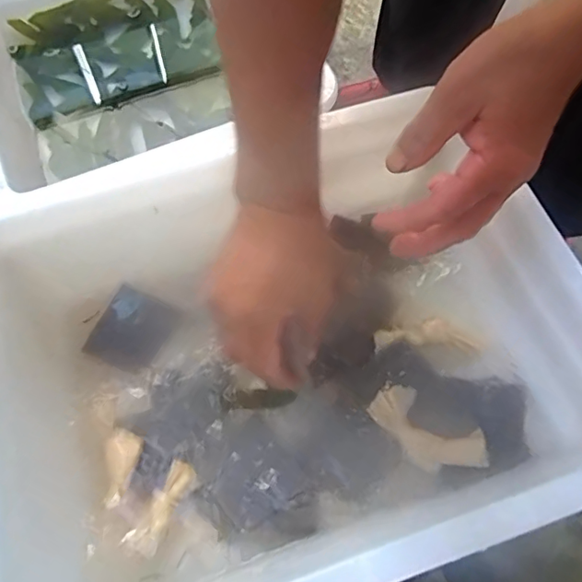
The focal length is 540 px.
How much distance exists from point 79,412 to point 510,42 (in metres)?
0.347

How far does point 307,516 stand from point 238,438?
68 millimetres

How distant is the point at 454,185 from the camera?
279 mm

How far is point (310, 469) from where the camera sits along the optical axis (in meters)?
0.363

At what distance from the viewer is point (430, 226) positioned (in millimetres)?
300

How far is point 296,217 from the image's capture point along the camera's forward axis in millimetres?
307

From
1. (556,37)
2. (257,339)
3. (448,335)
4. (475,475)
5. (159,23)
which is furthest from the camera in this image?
(159,23)

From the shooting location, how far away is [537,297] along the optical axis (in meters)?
0.345

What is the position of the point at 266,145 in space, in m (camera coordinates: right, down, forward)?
(-0.013, -0.079, 0.289)

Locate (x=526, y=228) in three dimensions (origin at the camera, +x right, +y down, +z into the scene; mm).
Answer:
(153, -41, 351)

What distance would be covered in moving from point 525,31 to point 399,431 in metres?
0.250

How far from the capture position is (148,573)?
0.349 meters

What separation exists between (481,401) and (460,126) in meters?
0.195

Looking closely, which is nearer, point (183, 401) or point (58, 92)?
point (183, 401)

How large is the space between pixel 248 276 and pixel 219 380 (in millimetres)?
111

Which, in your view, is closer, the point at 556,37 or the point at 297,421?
the point at 556,37

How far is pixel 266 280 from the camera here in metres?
0.302

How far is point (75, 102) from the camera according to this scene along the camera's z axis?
0.522 metres

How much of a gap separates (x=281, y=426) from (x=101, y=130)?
0.339 metres

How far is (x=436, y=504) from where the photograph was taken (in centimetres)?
34.1

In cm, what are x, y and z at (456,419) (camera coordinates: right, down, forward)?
(11.3, 8.8, 37.0)

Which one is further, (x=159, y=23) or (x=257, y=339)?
(x=159, y=23)

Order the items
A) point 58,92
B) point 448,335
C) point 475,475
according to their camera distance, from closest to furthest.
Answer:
point 475,475
point 448,335
point 58,92
